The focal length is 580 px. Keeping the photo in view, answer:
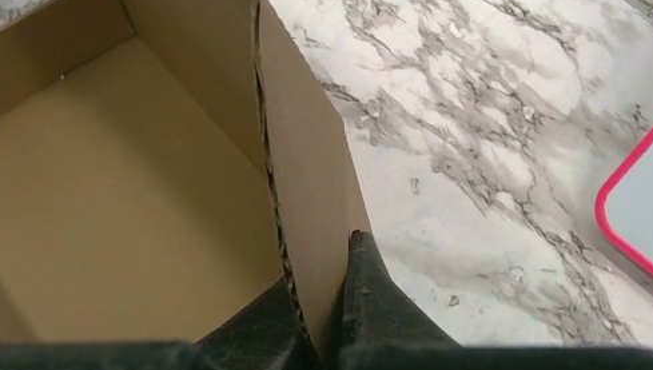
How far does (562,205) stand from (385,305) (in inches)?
12.56

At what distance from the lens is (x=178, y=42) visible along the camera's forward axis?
13.26 inches

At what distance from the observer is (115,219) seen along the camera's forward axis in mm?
366

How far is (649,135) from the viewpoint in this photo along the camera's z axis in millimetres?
322

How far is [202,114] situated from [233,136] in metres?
0.035

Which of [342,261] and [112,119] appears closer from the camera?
[342,261]

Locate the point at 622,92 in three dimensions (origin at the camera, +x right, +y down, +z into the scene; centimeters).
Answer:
(22.0, -6.8, 41.3)

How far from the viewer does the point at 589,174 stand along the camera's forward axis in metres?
0.385

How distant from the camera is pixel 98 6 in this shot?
383 millimetres

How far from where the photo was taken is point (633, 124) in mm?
401

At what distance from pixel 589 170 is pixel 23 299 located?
36.6cm

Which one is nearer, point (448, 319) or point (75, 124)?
point (448, 319)

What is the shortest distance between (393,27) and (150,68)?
7.08 inches

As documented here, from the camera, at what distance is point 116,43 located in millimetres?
413

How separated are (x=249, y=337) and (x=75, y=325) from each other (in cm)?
29.9

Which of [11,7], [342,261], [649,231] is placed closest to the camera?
[342,261]

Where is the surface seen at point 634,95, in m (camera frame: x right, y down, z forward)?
(0.229, -0.066, 0.411)

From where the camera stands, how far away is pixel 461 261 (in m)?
0.360

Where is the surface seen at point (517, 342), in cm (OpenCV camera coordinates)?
(11.4, 9.4, 33.9)

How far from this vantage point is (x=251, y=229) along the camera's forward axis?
1.186 ft

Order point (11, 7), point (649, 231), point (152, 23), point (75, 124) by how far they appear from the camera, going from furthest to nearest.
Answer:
point (11, 7)
point (75, 124)
point (152, 23)
point (649, 231)

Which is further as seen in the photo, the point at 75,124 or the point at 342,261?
the point at 75,124

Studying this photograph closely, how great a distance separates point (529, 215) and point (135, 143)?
0.262 meters
